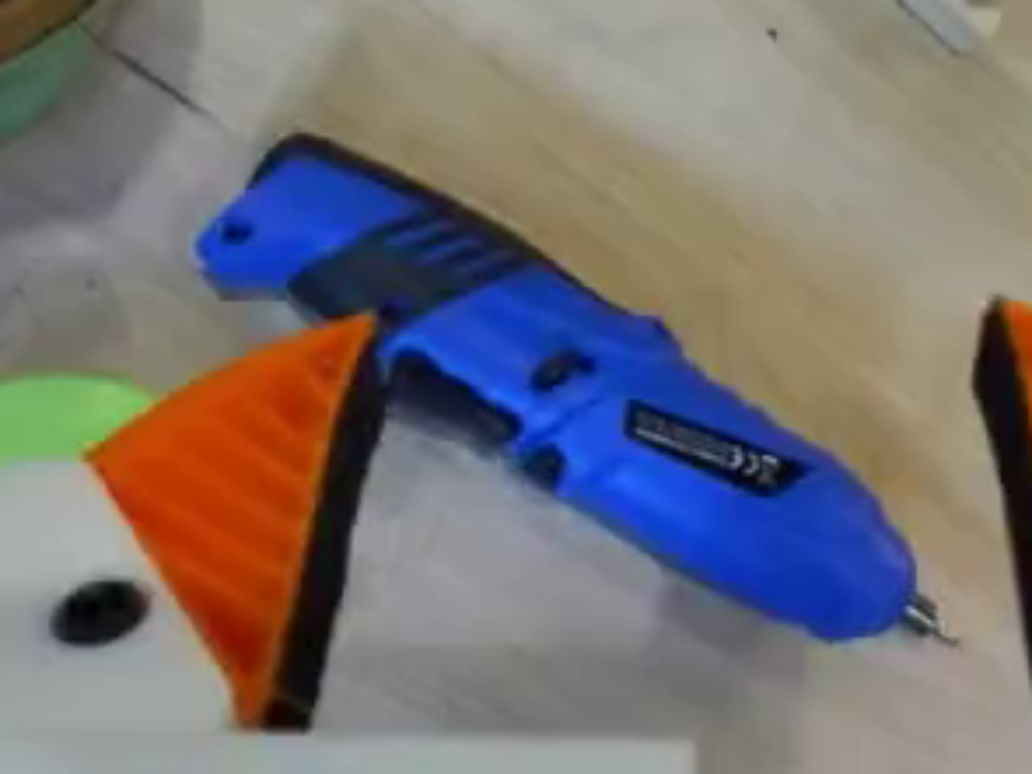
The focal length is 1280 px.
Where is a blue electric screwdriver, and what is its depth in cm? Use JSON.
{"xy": [540, 369], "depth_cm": 31.4}
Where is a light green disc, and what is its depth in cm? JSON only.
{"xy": [43, 415], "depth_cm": 28.3}
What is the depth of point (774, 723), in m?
0.354
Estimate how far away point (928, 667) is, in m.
0.378
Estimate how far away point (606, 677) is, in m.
0.338
